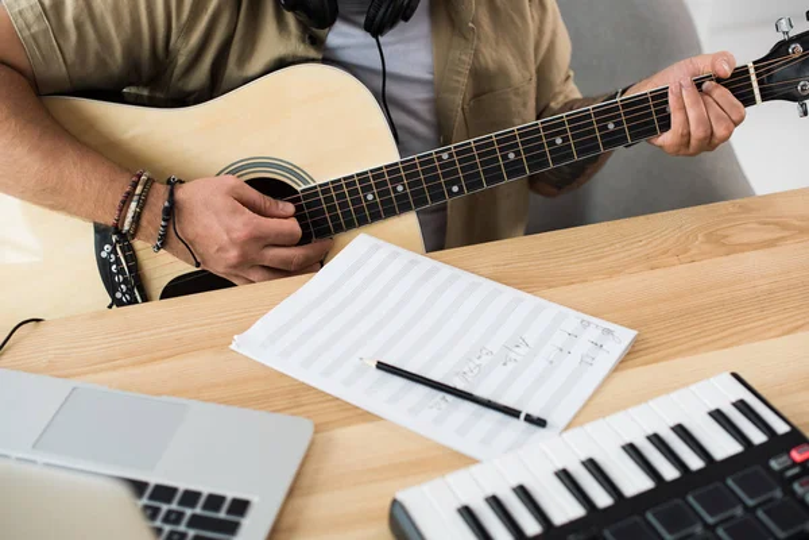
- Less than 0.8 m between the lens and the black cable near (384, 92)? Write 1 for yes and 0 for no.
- 0
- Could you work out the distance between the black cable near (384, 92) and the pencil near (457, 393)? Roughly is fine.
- 0.53 m
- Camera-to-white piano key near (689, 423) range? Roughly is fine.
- 0.82 m
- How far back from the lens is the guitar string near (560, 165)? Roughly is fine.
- 1.16 m
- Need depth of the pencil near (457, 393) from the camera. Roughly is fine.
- 0.87 m
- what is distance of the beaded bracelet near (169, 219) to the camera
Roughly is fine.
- 1.12 m
